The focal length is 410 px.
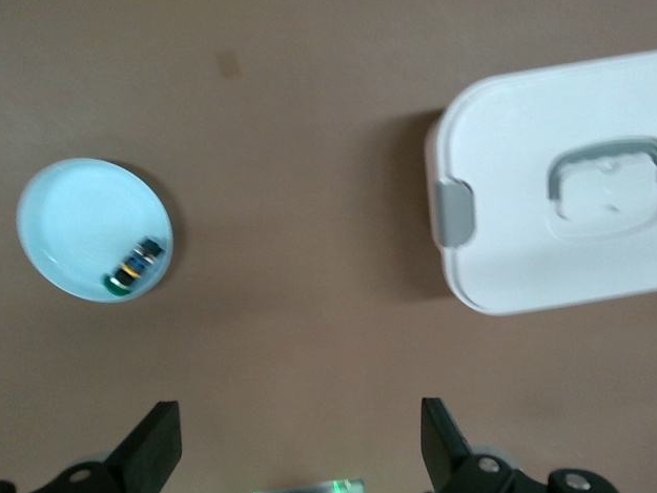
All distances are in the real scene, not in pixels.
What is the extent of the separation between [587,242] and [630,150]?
0.095 meters

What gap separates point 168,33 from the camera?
0.480m

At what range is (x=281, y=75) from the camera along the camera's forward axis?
0.498 metres

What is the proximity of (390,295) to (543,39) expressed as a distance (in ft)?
1.243

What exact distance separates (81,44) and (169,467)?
0.519 meters

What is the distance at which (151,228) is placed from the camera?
53.2 cm

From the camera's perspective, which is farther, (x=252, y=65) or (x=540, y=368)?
(x=540, y=368)

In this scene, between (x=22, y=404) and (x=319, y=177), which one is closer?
(x=319, y=177)

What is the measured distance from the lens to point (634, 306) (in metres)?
0.600

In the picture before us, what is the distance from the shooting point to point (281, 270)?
55.8 centimetres

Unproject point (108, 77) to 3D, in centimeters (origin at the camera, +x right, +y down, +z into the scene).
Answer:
(-26.4, -20.3, 48.9)

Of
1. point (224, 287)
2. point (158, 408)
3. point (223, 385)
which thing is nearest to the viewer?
point (158, 408)

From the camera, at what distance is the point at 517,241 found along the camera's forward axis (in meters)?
0.403

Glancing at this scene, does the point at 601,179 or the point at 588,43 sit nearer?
the point at 601,179

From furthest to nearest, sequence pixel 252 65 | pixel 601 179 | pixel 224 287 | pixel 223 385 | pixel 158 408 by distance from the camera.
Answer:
pixel 223 385, pixel 224 287, pixel 252 65, pixel 601 179, pixel 158 408

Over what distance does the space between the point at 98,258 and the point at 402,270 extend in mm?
410

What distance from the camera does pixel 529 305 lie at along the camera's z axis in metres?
0.422

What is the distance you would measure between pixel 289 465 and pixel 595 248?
0.531 meters

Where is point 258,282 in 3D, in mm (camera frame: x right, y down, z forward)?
(-97, 49, 561)

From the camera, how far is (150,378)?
1.932ft

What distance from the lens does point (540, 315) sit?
0.594 m

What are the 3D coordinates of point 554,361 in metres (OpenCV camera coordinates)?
(0.345, 0.175, 0.614)

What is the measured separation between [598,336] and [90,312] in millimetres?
741
